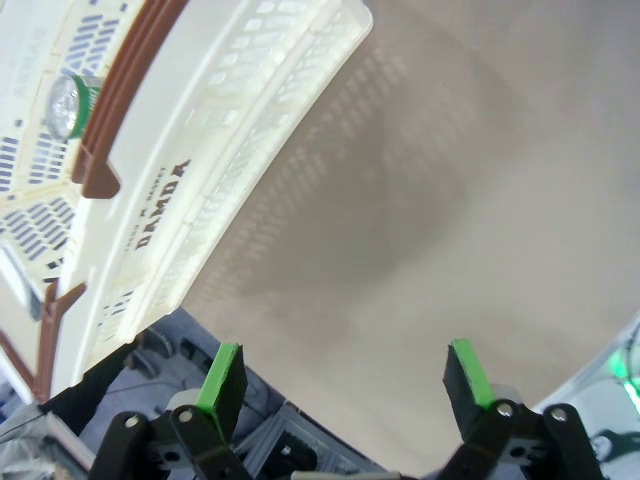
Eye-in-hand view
- pixel column 435, row 378 camera depth (cm): 33.0
- pixel column 563, row 173 z distance from camera (cm): 24.2
- viewer distance to pixel column 313, row 331 (cm): 35.5
- pixel column 63, row 228 depth from viewpoint (cm): 36.3
- nearer item, pixel column 607, row 87 vs pixel column 154, row 371: pixel column 607, row 87
- camera-to-pixel column 442, row 249 distance (cm): 29.3
